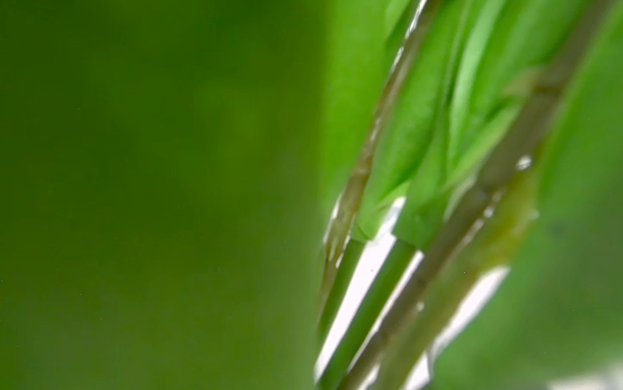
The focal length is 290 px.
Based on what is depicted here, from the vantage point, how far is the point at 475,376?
0.076 metres

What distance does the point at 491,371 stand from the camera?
2.92 inches

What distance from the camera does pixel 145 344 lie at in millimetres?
63

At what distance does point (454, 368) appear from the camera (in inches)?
3.15

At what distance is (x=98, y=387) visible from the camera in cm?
6.2

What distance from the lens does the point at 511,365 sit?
72mm

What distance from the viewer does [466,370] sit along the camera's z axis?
78 mm
